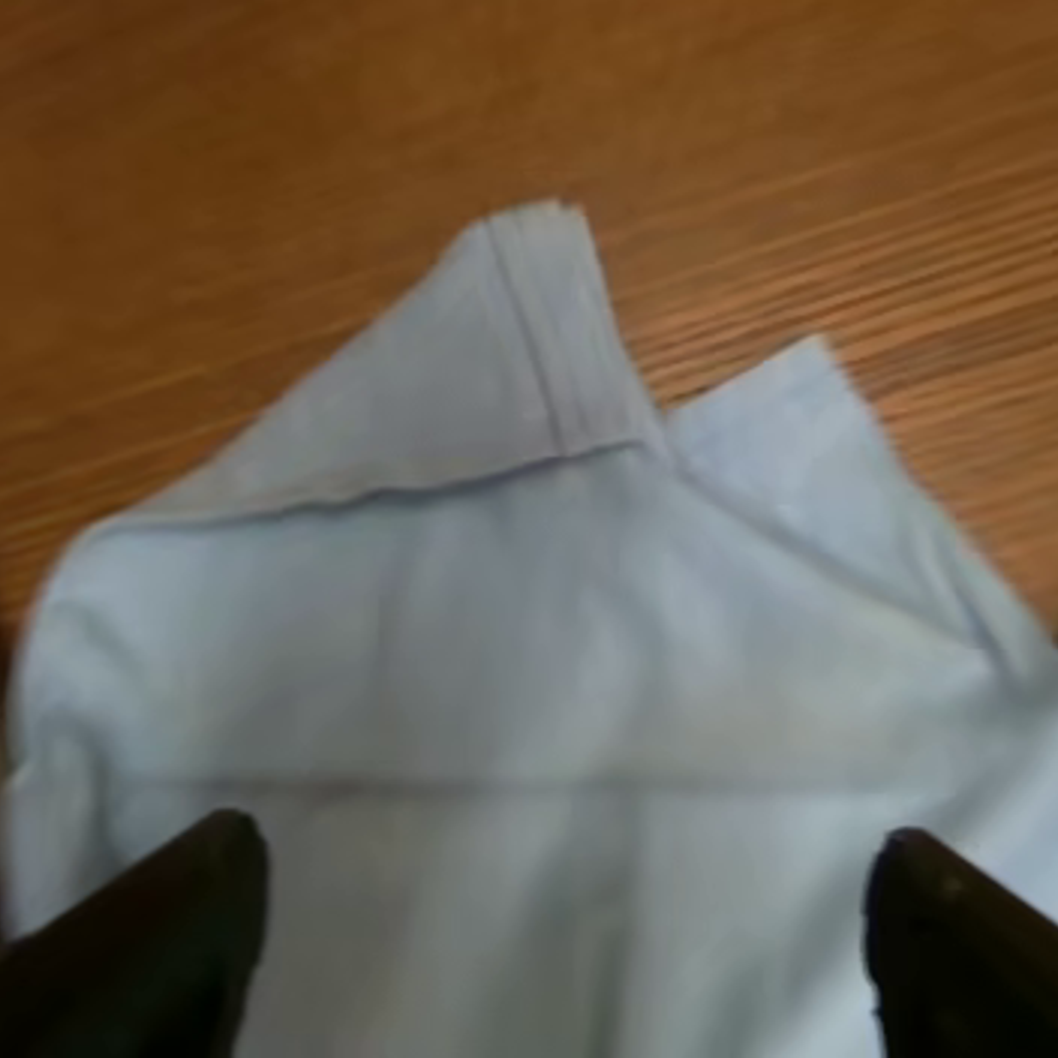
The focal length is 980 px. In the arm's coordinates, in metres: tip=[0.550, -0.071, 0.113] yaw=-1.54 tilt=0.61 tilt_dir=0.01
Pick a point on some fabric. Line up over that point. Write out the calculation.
Fabric: pixel (581, 650)
Spot straight below the gripper: (562, 755)
Offset right in the image ≈ 0.004 m
Offset up in the image ≈ 0.023 m
Image right, in the arm's axes = (cos(yaw), sin(yaw)) = (cos(-1.54), sin(-1.54)) = (0.031, -1.000)
Image up, in the arm's axes = (-sin(yaw), cos(yaw)) = (1.000, 0.031)
Move = offset right · image right + offset up · image up = 0.004 · (0.031, -1.000) + 0.023 · (1.000, 0.031) = (0.023, -0.003) m
New position = tip + move = (0.550, -0.071) + (0.023, -0.003) = (0.573, -0.074) m
Length of the move = √(0.023² + (-0.003)²) = 0.023 m
Lined up before moving (within 0.02 m)? 0.023 ≥ 0.02, so no
